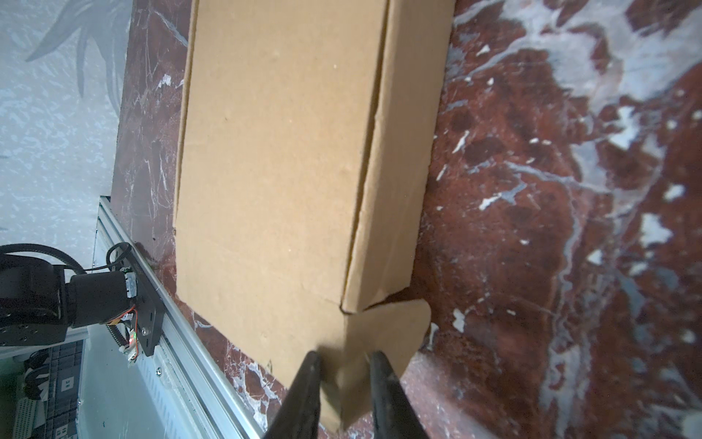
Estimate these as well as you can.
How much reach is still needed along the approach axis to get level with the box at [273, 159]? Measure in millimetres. 47 millimetres
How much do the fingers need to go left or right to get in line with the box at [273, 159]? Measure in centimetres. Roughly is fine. left by 3 centimetres
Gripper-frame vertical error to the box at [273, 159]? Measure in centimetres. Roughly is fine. up by 6 centimetres
